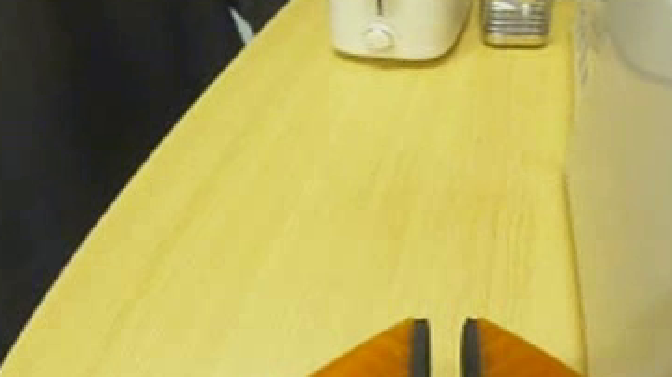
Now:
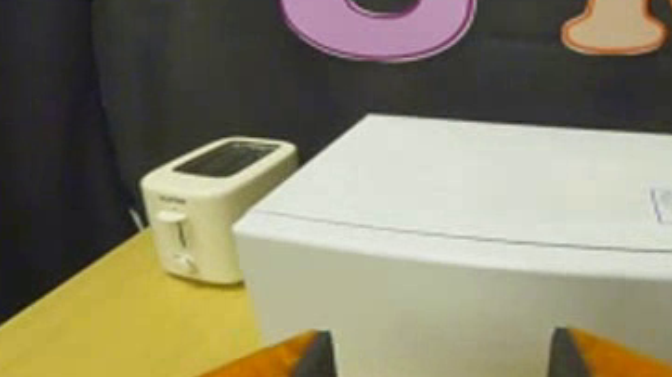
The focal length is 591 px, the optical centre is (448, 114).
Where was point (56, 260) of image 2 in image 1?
[150, 58]
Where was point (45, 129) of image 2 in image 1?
out of view
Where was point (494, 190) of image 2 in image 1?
out of view
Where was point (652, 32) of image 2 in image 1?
out of view
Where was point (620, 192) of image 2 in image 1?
out of view
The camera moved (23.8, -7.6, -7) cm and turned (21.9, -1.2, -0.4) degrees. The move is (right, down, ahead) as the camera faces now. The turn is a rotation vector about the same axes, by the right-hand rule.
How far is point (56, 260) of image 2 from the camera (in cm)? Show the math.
Match in image 1: (150, 58)
Lens distortion: too large to triangulate
Estimated depth ≈ 73.9 cm
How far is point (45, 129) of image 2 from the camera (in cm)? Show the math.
Match in image 1: out of view, so can't triangulate
Estimated depth ≈ 71.6 cm
